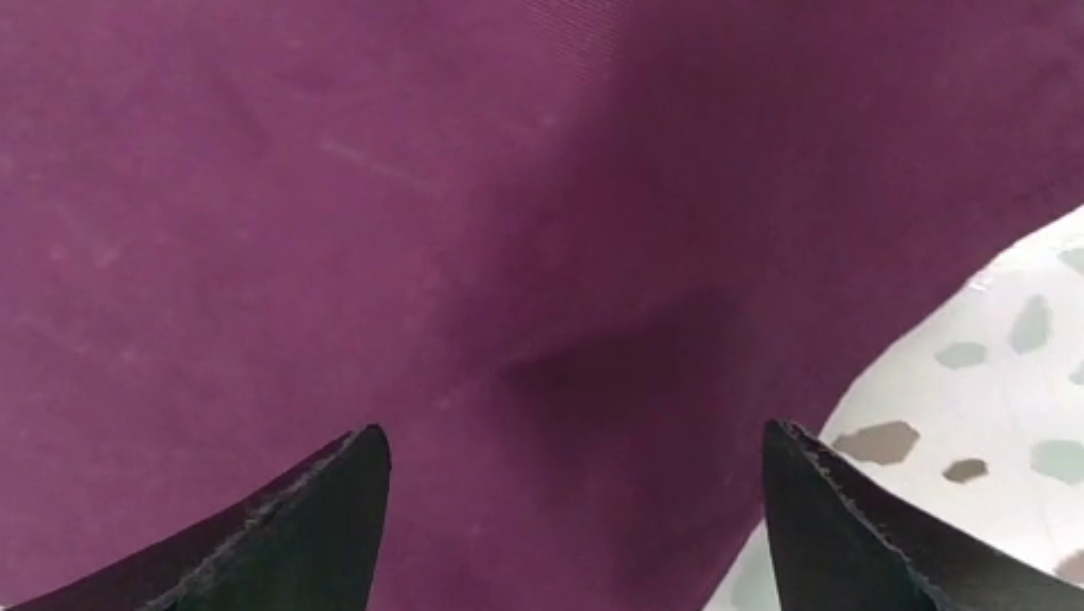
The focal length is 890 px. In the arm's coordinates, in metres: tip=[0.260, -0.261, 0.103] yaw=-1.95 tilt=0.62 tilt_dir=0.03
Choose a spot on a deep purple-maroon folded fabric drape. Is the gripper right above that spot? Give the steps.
Deep purple-maroon folded fabric drape: at (454, 80)
Going straight down, the gripper lands at: (637, 355)
Offset right in the image ≈ -0.038 m
Offset up in the image ≈ 0.056 m
Image right, in the arm's axes = (cos(yaw), sin(yaw)) = (cos(-1.95), sin(-1.95)) = (-0.370, -0.929)
Image up, in the arm's axes = (-sin(yaw), cos(yaw)) = (0.929, -0.370)
Move = offset right × image right + offset up × image up = -0.038 × (-0.370, -0.929) + 0.056 × (0.929, -0.370) = (0.066, 0.015) m
Target = tip + move = (0.260, -0.261) + (0.066, 0.015) = (0.326, -0.246) m
Length of the move = √(0.066² + 0.015²) = 0.068 m
Lined up (within 0.02 m)? 0.068 ≥ 0.02, so no
